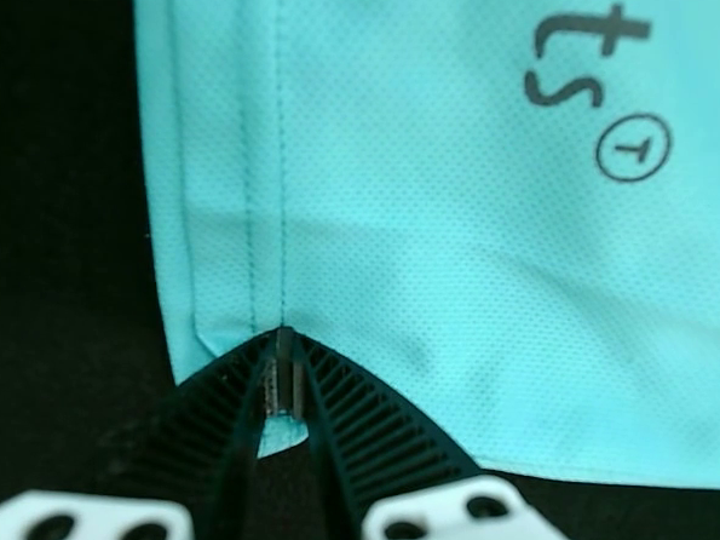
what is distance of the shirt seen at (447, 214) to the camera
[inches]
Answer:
5.3 inches
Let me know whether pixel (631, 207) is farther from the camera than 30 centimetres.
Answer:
nope
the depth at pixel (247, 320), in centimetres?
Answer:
13.5 centimetres
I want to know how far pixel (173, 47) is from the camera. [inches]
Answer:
4.7 inches
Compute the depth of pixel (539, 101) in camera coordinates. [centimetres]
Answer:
13.0 centimetres
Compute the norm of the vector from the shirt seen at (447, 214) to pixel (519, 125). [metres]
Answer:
0.027 metres
